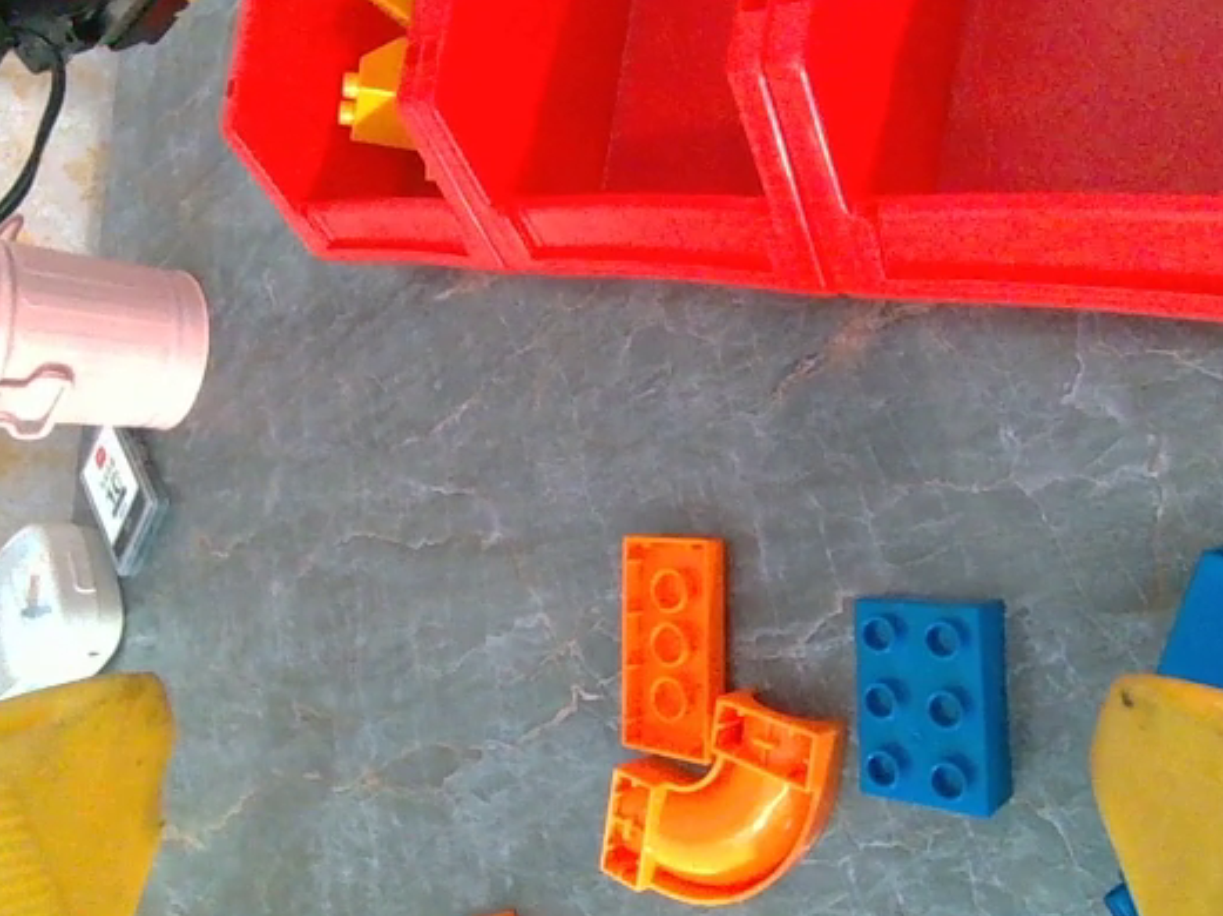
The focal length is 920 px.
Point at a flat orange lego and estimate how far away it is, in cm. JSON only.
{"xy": [672, 635], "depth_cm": 27.9}
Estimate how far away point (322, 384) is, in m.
0.427
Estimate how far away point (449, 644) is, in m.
0.355
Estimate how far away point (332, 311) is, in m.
0.429
